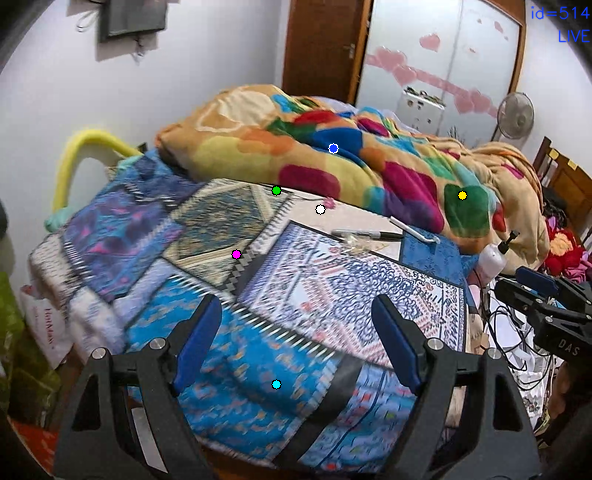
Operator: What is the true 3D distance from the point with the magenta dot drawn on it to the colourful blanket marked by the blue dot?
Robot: approximately 35.9cm
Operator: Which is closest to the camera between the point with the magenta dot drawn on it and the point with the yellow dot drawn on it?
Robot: the point with the magenta dot drawn on it
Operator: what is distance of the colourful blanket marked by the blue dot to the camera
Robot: approximately 51.8cm
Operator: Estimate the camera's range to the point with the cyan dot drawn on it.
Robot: approximately 20.8cm
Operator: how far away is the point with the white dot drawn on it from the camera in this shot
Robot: approximately 40.8cm
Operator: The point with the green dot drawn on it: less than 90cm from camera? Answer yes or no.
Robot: yes
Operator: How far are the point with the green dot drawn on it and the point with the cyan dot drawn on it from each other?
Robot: approximately 34.2cm
